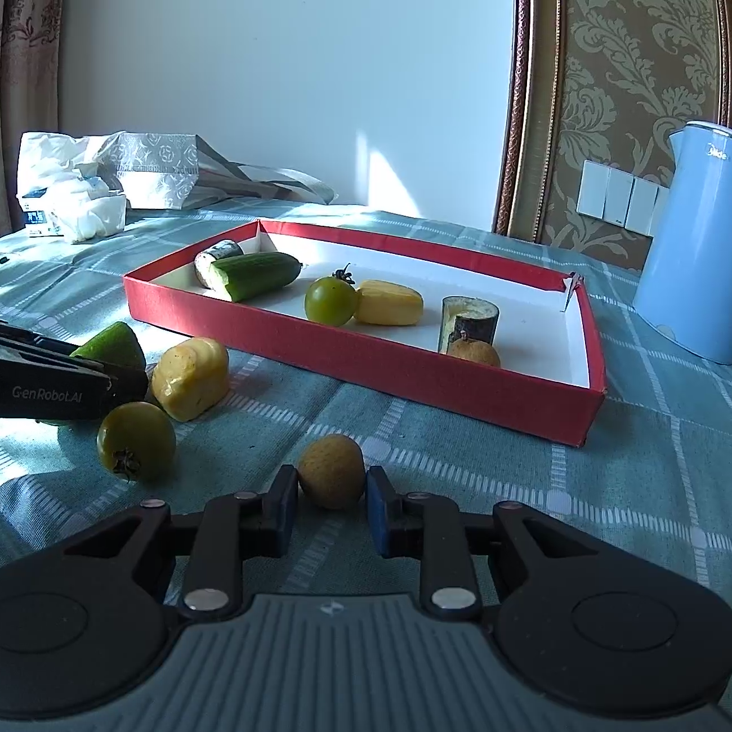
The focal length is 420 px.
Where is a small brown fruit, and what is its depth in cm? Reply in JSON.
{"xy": [333, 471], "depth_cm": 13.6}
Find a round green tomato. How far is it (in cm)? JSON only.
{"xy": [135, 438], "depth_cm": 15.5}
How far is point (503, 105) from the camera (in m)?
0.553
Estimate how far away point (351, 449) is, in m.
0.141
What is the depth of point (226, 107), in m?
0.766
